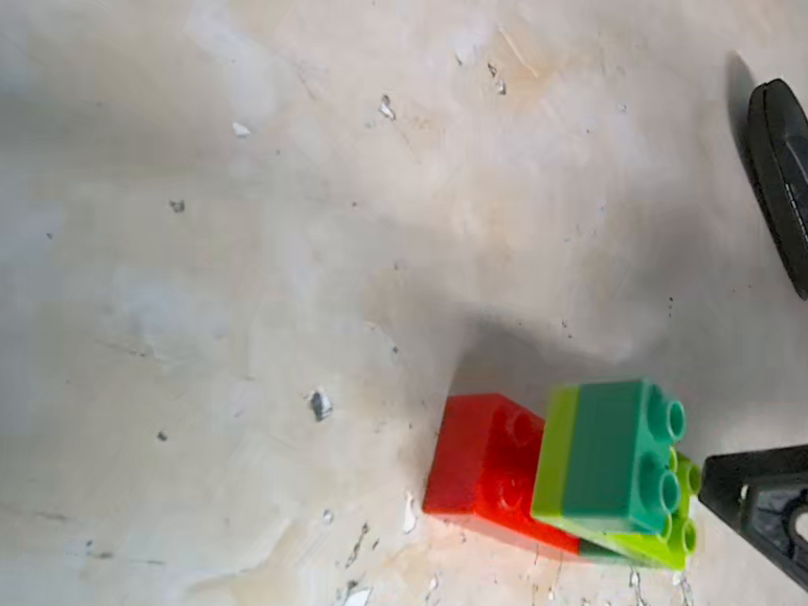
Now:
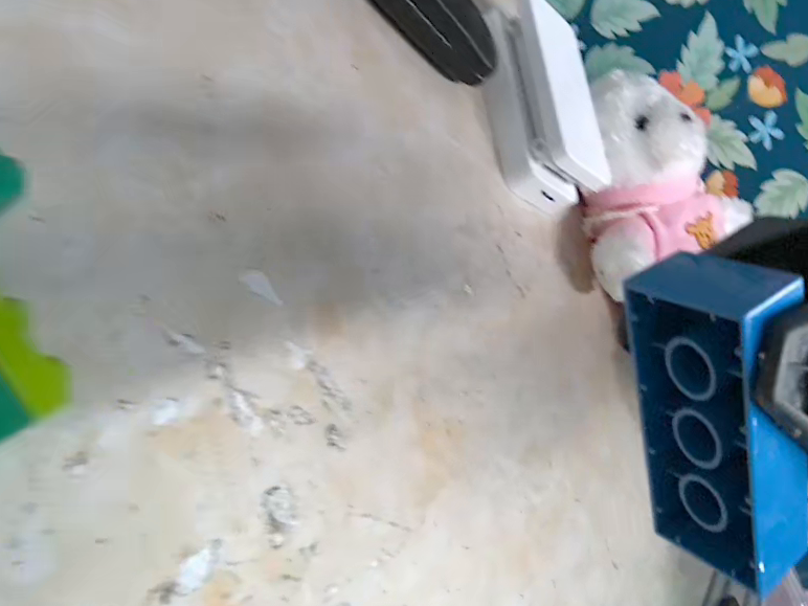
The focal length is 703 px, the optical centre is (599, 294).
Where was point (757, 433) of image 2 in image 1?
moved
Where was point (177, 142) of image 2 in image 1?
[648, 359]
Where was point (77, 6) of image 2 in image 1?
[621, 237]
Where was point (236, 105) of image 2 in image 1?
[683, 324]
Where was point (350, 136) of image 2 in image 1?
[738, 355]
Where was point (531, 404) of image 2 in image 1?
out of view
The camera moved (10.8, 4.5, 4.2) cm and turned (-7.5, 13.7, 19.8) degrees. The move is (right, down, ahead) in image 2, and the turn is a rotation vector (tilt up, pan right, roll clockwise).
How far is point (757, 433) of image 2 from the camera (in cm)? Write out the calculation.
In image 1: it moved, so can't triangulate
Depth ≈ 12.7 cm
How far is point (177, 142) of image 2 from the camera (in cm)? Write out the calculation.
In image 1: (648, 359)
Lens distortion: small, but non-square pixels can throw off triangulation
Depth ≈ 26.4 cm
